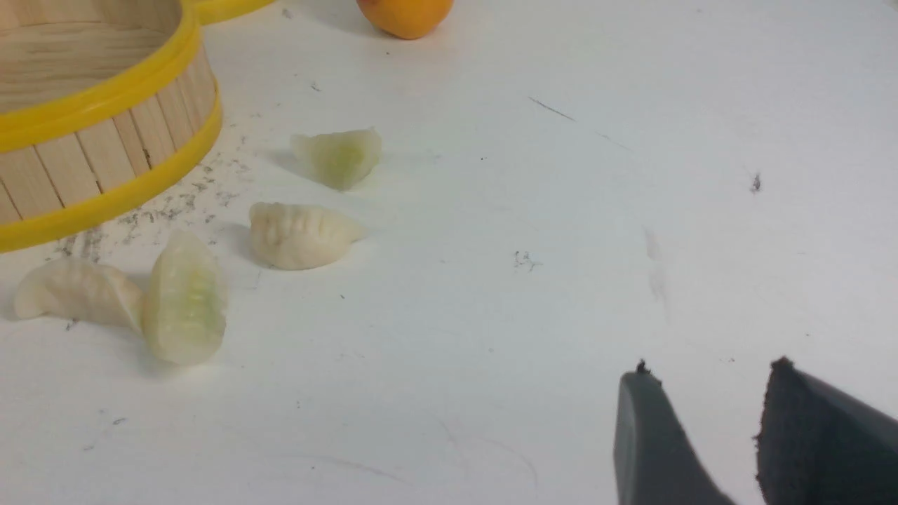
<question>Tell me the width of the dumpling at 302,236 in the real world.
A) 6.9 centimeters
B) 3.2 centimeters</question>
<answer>B</answer>
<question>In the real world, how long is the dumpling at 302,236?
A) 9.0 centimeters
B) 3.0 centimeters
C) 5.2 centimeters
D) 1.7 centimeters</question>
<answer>C</answer>
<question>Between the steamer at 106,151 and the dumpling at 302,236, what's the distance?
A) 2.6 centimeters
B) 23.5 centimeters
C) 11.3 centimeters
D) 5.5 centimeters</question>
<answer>C</answer>
